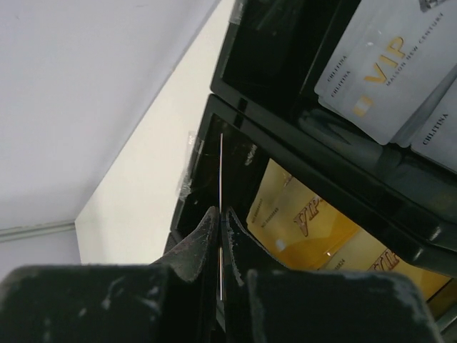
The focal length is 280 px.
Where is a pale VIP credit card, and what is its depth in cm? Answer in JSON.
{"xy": [403, 53], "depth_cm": 15.1}
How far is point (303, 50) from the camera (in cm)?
19.5
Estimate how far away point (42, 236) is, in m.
0.893
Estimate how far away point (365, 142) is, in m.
0.159
